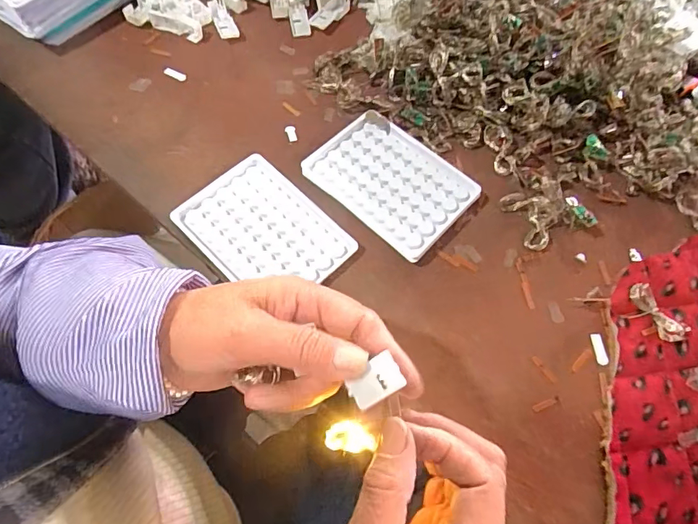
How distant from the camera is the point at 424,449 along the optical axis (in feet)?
0.705

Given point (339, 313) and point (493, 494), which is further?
point (339, 313)

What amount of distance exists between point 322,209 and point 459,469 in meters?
0.239

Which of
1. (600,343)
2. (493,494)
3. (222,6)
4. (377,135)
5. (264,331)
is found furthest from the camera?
(222,6)

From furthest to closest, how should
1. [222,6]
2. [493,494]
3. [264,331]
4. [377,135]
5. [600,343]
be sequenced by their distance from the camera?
1. [222,6]
2. [377,135]
3. [600,343]
4. [264,331]
5. [493,494]

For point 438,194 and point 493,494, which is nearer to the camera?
point 493,494

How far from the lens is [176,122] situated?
436mm

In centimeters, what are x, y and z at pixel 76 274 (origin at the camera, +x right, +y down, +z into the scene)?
(-15.2, 0.7, 25.4)

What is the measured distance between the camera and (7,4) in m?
0.429

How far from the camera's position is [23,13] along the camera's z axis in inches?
16.88

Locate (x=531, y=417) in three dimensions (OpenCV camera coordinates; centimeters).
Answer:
(13.1, 11.2, 32.6)

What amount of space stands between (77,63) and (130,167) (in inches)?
5.91

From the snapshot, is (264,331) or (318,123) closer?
(264,331)

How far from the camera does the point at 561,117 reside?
41.7cm

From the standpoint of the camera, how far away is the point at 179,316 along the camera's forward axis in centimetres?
23.5

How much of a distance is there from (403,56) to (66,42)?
346 millimetres

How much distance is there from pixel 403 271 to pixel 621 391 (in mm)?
181

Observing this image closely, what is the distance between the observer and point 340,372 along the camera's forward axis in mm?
227

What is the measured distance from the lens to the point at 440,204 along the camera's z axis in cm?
38.7

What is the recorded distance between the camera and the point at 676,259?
0.378m

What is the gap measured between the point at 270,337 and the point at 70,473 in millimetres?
140

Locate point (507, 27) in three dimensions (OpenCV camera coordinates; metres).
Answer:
(0.144, -0.214, 0.413)

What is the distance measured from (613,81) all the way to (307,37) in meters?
0.306
